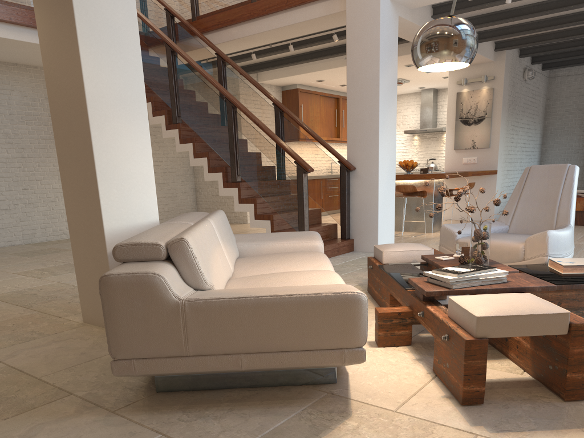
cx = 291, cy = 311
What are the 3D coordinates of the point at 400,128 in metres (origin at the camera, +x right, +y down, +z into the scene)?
(2.79, -4.71, 12.78)

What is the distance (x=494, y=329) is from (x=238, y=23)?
6582 millimetres

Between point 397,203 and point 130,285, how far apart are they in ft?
22.3

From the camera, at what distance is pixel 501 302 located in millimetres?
2195

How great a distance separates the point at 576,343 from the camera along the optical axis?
6.94ft

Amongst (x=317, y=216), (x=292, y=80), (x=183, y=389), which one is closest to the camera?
(x=183, y=389)

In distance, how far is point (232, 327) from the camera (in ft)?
6.87

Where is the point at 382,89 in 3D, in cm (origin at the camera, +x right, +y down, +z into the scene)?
(105, -258, 578)

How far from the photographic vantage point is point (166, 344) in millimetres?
2103

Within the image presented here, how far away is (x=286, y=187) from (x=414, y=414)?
4070mm

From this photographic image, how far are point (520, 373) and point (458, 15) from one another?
6415 millimetres

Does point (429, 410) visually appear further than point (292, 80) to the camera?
No

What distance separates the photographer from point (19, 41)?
6773mm

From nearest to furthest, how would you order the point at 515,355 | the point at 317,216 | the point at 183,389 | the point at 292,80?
the point at 183,389 < the point at 515,355 < the point at 317,216 < the point at 292,80

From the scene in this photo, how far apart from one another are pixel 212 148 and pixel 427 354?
4.51 meters

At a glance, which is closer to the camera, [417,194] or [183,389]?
[183,389]

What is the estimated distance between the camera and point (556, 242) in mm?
3689

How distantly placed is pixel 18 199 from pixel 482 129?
8188 mm

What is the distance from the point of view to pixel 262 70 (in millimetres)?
9440

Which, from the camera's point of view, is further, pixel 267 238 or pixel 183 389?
pixel 267 238

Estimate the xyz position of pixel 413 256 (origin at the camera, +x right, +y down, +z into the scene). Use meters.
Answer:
(0.94, -0.42, 3.85)

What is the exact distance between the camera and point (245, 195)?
20.2 ft

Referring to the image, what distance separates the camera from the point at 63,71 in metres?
3.10
